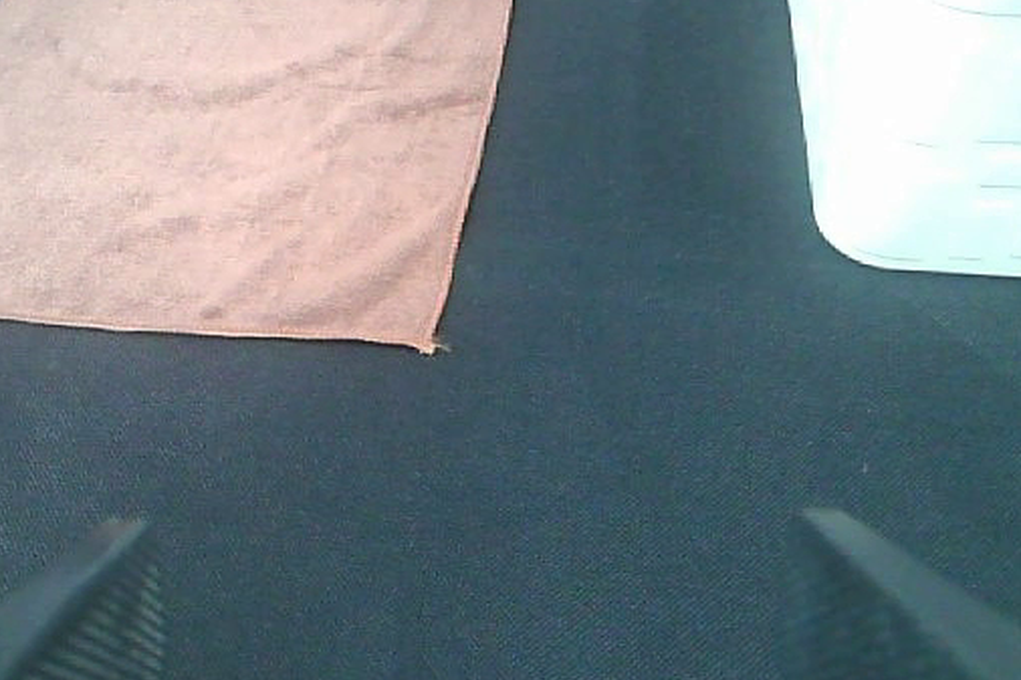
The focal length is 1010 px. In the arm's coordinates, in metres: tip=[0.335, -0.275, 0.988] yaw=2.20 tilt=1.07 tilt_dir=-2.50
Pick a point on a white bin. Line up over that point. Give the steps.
White bin: pixel (949, 101)
Spot straight below the gripper: below the image
Offset right in the image: about 0.187 m
Offset up in the image: about 0.261 m
Image right, in the arm's axes = (cos(yaw), sin(yaw)) = (cos(2.20), sin(2.20)) = (-0.589, 0.808)
Image up, in the arm's axes = (-sin(yaw), cos(yaw)) = (-0.808, -0.589)
Move = offset right * image right + offset up * image up = 0.187 * (-0.589, 0.808) + 0.261 * (-0.808, -0.589) = (-0.321, -0.003) m
Goal = tip + move = (0.335, -0.275) + (-0.321, -0.003) = (0.014, -0.278) m
Distance to move = sqrt((-0.321)^2 + (-0.003)^2) = 0.321 m
Lined up before the move (within 0.02 m)? 0.321 >= 0.02, so no
